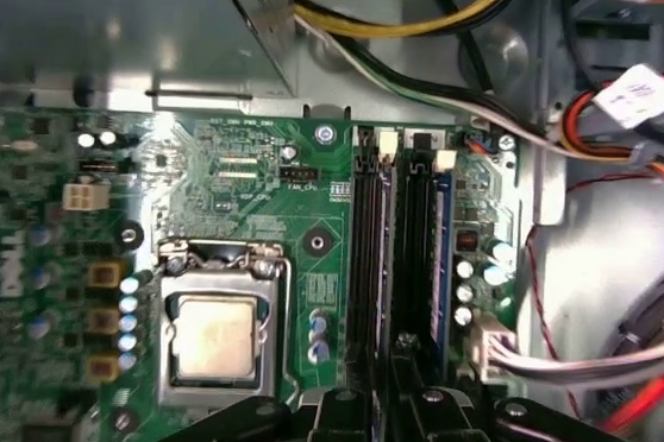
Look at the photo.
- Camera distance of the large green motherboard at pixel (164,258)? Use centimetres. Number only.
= 18.5
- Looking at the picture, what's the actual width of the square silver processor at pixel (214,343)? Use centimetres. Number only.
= 3.2
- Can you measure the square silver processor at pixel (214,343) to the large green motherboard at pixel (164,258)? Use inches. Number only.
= 1.5
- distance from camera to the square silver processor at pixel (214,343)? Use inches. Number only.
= 7.2
